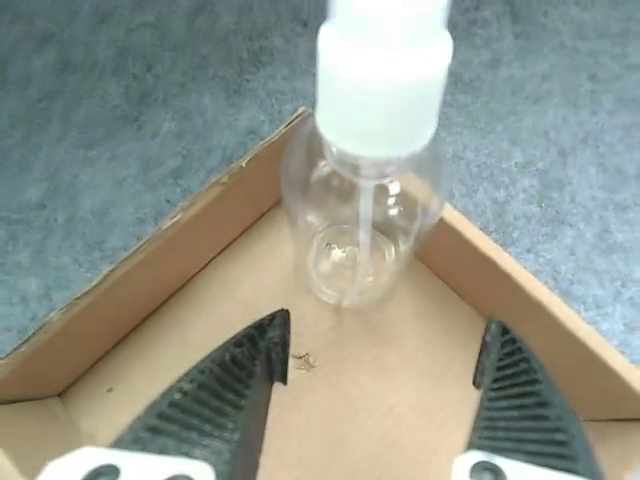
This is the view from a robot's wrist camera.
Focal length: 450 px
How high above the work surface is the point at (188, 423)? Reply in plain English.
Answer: Relative to the work surface, the height of the point at (188, 423) is 9.3 cm.
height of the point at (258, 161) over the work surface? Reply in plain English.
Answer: The point at (258, 161) is 3.6 cm above the work surface.
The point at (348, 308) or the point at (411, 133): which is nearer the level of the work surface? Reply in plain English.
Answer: The one that's lower is the point at (348, 308).
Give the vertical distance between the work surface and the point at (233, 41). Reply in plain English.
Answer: The point at (233, 41) is 0.0 cm above the work surface.
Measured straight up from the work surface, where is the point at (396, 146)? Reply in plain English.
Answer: Measured up from the work surface, the point at (396, 146) is at 11.1 cm.
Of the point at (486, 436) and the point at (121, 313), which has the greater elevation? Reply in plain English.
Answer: The one that's higher is the point at (486, 436).
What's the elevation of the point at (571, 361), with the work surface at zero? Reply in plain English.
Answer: Measured up from the work surface, the point at (571, 361) is at 2.8 cm.
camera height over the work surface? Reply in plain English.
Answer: The camera is 18.2 cm above the work surface.
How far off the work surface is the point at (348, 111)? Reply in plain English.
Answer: The point at (348, 111) is 11.7 cm above the work surface.
